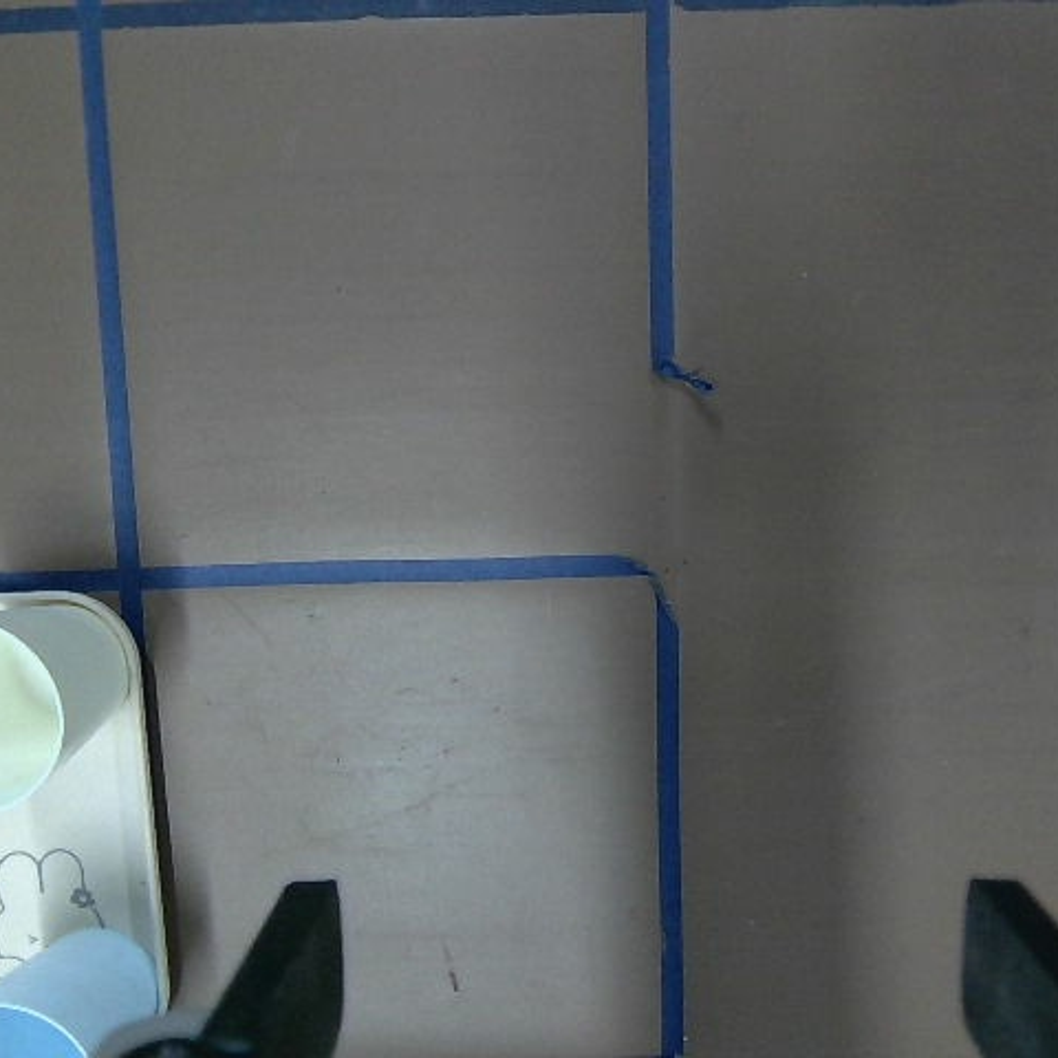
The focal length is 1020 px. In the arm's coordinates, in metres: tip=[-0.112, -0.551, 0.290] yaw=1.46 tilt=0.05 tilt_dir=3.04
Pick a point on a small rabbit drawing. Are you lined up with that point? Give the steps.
Small rabbit drawing: pixel (38, 893)
Going straight down, the gripper lands at: (616, 618)
Error right in the picture ≈ -0.273 m
Error up in the picture ≈ -0.127 m
Picture right, in the arm's axes = (cos(yaw), sin(yaw)) = (cos(1.46), sin(1.46)) = (0.111, 0.994)
Picture up, in the arm's axes = (-sin(yaw), cos(yaw)) = (-0.994, 0.111)
Move = error right * picture right + error up * picture up = -0.273 * (0.111, 0.994) + (-0.127) * (-0.994, 0.111) = (0.096, -0.285) m
New position = tip + move = (-0.112, -0.551) + (0.096, -0.285) = (-0.016, -0.836) m
Distance to move = sqrt(0.096^2 + (-0.285)^2) = 0.301 m
Lined up (within 0.02 m)? 0.301 >= 0.02, so no
